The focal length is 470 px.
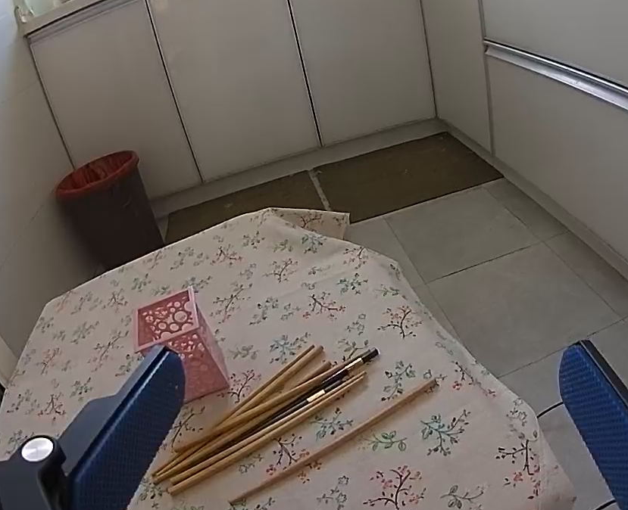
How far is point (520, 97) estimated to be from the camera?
934 millimetres

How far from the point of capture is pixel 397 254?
1.09 meters

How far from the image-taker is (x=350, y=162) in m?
1.53

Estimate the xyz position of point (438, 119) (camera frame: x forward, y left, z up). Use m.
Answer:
(1.521, -0.422, 0.467)

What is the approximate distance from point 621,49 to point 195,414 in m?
0.79

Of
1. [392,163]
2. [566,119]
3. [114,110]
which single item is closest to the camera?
[566,119]

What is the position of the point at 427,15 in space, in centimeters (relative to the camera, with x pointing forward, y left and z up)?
(126.2, -33.2, 73.0)

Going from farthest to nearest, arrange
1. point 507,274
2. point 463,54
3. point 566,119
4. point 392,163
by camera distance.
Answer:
point 392,163 → point 463,54 → point 507,274 → point 566,119

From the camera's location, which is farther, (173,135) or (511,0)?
(173,135)

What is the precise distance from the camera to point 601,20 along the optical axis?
1.890 feet

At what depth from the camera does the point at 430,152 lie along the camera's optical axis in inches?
57.69

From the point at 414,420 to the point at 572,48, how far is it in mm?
691

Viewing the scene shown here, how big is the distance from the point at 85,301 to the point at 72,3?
914mm

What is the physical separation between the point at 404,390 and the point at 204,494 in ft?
0.76

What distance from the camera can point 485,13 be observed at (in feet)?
3.08

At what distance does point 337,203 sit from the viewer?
1.35m

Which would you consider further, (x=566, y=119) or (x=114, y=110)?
(x=114, y=110)

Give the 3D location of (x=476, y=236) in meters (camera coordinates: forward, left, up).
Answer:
(1.063, -0.385, 0.042)

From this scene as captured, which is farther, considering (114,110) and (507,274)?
(114,110)

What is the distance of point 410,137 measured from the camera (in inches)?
60.80

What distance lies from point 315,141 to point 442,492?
4.166 feet

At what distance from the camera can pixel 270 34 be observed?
1.26 meters

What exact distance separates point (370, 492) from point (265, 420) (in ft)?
0.47
